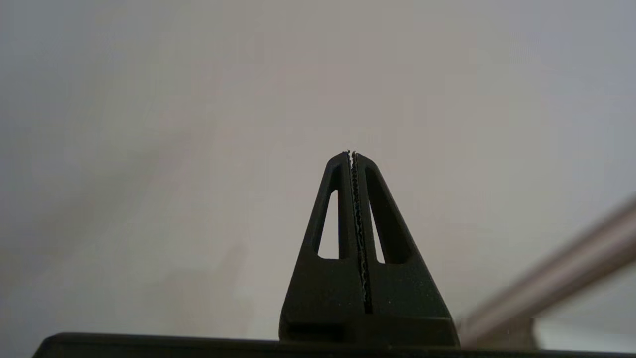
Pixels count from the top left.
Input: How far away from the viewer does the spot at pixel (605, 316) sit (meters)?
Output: 0.515 m
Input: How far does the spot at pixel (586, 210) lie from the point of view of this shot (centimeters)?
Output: 37.4 cm
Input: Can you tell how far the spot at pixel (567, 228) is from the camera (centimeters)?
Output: 40.2 cm
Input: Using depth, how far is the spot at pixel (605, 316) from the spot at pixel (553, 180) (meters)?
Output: 0.345 m
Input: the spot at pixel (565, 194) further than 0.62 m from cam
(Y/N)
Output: N
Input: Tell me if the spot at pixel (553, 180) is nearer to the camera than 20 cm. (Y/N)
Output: N
